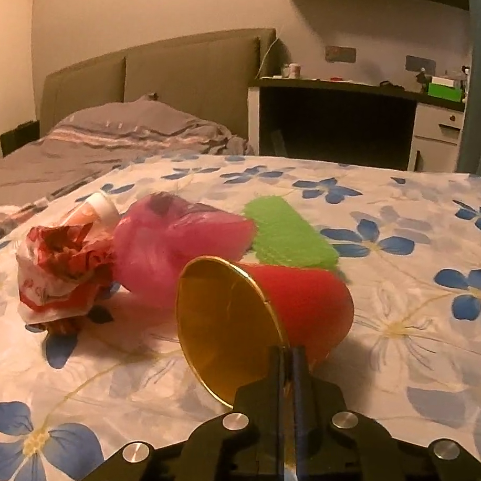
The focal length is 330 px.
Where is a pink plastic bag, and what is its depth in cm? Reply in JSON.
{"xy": [164, 230], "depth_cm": 20.2}
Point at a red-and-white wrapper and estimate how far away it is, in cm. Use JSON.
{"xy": [65, 265], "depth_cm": 17.4}
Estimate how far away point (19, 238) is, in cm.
33.2
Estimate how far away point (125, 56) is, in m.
1.486
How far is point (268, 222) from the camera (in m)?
0.302
